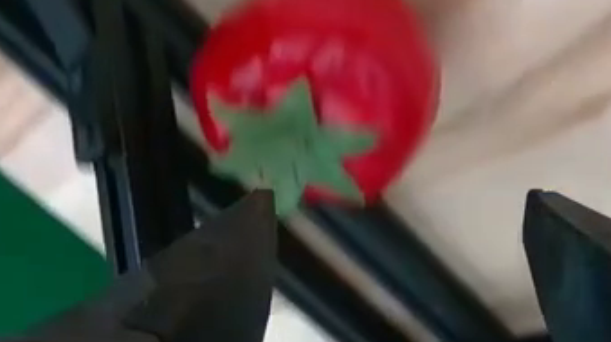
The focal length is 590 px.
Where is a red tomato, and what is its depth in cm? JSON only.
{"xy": [327, 31], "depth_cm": 14.2}
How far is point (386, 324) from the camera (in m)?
0.293
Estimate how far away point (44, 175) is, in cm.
32.0
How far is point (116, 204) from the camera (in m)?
0.172
